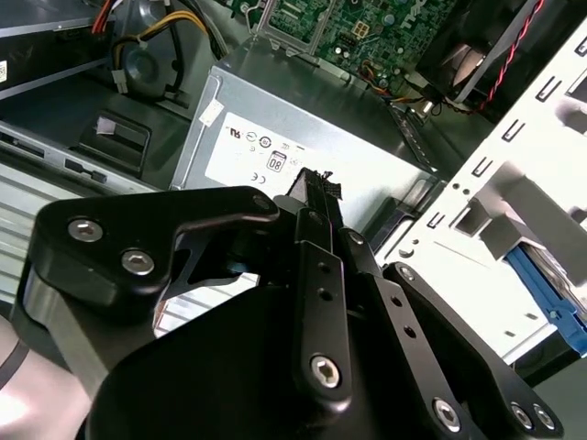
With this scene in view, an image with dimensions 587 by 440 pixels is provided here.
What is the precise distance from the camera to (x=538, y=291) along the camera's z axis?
1.063 ft

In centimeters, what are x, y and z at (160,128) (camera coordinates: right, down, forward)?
(-11.5, -7.8, 31.4)

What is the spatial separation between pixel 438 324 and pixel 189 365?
0.07 metres

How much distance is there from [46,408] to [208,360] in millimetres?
443

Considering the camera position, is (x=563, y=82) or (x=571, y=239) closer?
(x=563, y=82)

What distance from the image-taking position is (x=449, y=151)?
233 mm

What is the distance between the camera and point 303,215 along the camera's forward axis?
4.66 inches

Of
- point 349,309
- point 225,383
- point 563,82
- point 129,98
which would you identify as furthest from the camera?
point 129,98

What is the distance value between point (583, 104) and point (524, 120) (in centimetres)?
22.3

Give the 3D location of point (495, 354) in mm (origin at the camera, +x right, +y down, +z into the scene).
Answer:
(53, 35, 93)

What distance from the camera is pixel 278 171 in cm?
21.2

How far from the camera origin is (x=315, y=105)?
20.7cm

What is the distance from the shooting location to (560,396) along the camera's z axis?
1.69 m

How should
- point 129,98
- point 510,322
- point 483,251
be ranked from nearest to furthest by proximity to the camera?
point 129,98 → point 483,251 → point 510,322

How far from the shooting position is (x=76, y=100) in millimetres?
287

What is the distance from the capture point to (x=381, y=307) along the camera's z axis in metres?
0.09

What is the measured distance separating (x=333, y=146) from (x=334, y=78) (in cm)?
13.2

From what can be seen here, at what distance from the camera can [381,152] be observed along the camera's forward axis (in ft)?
0.66

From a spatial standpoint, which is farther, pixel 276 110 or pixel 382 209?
pixel 382 209

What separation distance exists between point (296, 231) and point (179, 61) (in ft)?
0.90

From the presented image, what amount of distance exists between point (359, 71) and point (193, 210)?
26.1 cm

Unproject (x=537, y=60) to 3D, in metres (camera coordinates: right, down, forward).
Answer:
(0.112, -0.072, 0.164)

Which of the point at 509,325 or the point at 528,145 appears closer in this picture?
the point at 528,145
